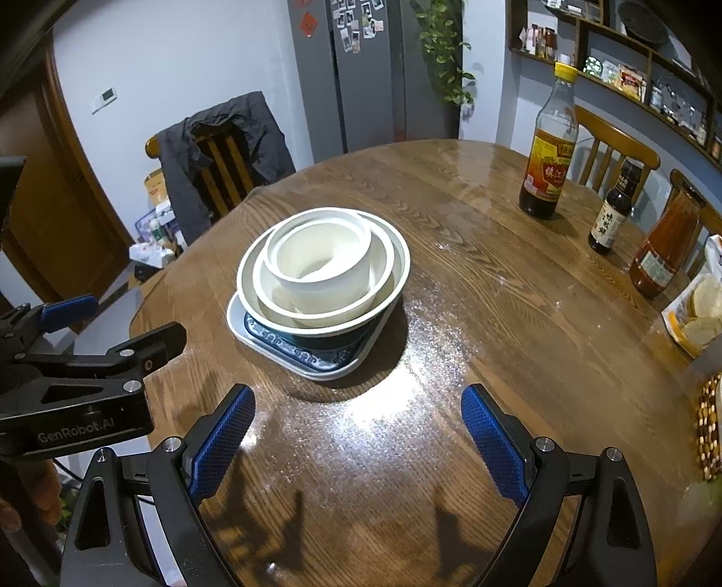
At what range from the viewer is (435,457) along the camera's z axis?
0.603ft

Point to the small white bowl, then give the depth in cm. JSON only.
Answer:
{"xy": [322, 261], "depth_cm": 25.6}

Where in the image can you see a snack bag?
[700,311]

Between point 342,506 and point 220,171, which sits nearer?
point 342,506

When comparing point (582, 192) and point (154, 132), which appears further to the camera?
point (154, 132)

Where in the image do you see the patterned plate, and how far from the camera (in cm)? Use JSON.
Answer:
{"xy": [311, 356], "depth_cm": 23.2}

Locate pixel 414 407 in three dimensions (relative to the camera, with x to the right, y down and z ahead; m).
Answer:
(0.045, 0.079, 0.210)

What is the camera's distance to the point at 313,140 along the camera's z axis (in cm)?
164.8

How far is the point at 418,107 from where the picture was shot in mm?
1019

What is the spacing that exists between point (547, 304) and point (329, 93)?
154.7 centimetres

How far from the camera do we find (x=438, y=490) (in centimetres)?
16.8

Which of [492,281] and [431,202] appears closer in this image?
[492,281]

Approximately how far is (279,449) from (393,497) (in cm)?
9.6

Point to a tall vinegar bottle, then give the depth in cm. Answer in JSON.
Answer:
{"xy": [547, 149], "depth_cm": 25.9}

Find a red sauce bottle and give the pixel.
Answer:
(661, 244)

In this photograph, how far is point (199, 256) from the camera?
35.2cm

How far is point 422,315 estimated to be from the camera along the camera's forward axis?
26.2 cm

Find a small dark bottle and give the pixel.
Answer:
(612, 212)

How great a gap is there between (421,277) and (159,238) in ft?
5.54

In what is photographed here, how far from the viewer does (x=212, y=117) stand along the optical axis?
0.67 metres

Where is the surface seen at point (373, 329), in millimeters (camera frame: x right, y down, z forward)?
(12, 17, 223)

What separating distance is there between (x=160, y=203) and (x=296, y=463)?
1.63 metres

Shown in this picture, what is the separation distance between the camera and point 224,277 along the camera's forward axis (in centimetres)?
31.8
